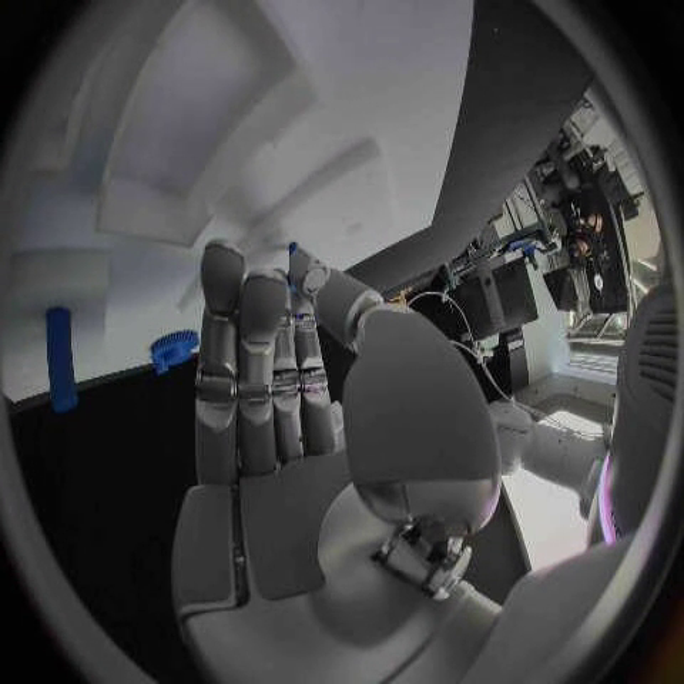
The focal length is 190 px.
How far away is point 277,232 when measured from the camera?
11.1 cm

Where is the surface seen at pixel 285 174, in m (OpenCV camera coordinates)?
(-0.024, -0.063, 0.076)

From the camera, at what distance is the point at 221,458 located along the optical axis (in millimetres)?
68

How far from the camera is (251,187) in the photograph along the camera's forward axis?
0.073 meters

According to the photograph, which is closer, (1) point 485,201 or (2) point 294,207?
(2) point 294,207

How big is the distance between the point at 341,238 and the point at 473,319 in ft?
3.911

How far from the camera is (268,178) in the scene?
7.3 cm

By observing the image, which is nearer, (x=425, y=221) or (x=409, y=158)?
(x=409, y=158)

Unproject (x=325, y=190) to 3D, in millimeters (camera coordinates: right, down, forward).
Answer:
(-6, -67, 94)

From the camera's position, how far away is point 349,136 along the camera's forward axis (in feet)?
0.224

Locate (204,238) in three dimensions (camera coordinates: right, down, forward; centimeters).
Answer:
(-7.4, -4.6, 8.6)

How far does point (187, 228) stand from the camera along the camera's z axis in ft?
0.237

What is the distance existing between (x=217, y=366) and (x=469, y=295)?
127.6 cm

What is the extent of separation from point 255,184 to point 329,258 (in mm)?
120

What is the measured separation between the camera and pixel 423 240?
0.864 feet

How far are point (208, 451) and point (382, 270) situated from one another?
1.132ft

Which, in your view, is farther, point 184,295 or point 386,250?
point 386,250

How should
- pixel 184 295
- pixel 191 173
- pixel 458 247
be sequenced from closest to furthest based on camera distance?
pixel 191 173 < pixel 184 295 < pixel 458 247

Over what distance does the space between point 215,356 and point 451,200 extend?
0.774 ft

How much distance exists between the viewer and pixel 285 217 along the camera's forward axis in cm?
10.1

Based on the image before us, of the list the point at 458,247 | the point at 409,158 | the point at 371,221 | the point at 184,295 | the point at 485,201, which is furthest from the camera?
the point at 458,247

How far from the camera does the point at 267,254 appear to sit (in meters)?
0.129

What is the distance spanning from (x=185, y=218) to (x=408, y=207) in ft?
0.548
